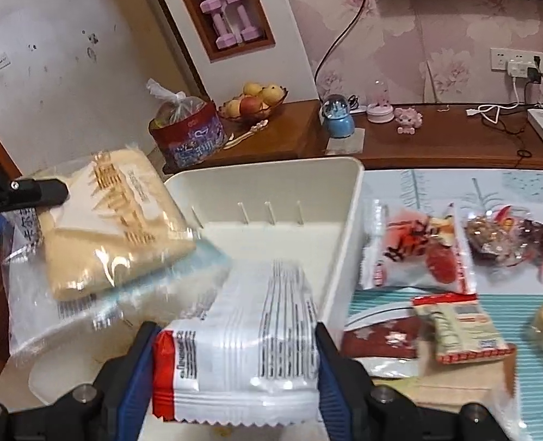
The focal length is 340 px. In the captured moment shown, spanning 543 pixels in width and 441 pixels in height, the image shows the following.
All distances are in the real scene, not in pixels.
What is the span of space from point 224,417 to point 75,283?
0.127m

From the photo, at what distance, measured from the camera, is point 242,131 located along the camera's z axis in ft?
3.715

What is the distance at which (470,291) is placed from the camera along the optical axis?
0.262m

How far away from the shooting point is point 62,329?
160 millimetres

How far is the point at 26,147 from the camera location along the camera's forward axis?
1.479 m

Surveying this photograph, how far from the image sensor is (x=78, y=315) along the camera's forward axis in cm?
16.8

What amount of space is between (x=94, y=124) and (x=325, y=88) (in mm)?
1542

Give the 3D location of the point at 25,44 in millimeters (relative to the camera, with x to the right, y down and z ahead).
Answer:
(-1405, -1095, 1366)

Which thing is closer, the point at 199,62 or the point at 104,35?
the point at 199,62

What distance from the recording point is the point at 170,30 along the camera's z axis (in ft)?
8.310

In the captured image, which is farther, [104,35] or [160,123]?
[104,35]

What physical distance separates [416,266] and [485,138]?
3.043 feet

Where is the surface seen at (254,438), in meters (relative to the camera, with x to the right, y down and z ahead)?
(-0.009, 0.169, 0.219)

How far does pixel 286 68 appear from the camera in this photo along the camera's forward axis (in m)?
1.185

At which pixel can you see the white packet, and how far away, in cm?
[248,346], 9.9 cm

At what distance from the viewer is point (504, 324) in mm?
233

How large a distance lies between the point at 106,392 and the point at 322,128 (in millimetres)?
1178

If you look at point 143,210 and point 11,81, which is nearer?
point 143,210
